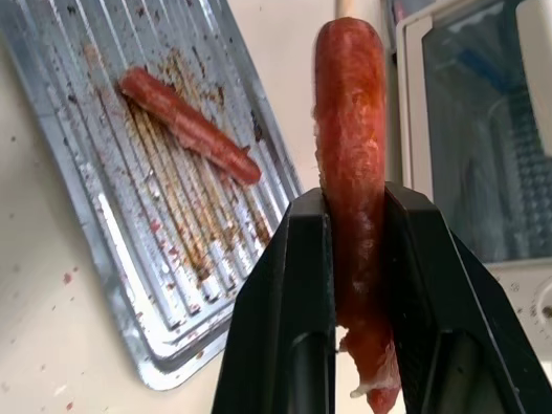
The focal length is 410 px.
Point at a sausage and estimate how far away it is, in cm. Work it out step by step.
Position in the image: (351, 121)
Edges: (345, 18), (364, 393)
Size in the image = √((364 - 345)² + (393 - 18)²) = 375 px
True size ≈ 8.2 cm
Depth = focal length · true size / size in the image = 410 · 8.2 / 375 = 9.0 cm
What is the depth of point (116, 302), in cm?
18.9
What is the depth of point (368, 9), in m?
0.435
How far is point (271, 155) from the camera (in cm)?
27.7
